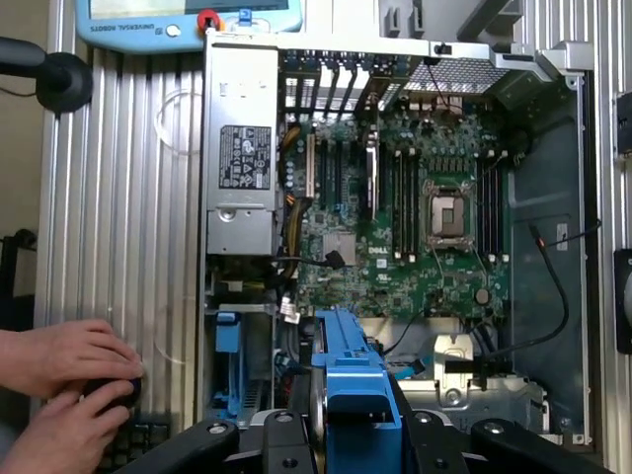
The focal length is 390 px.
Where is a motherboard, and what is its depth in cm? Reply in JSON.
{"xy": [407, 187], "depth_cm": 54.7}
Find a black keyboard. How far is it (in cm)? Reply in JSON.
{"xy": [139, 434], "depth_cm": 49.6}
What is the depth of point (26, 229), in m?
1.33
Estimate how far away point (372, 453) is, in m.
0.10
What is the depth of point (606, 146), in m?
0.60
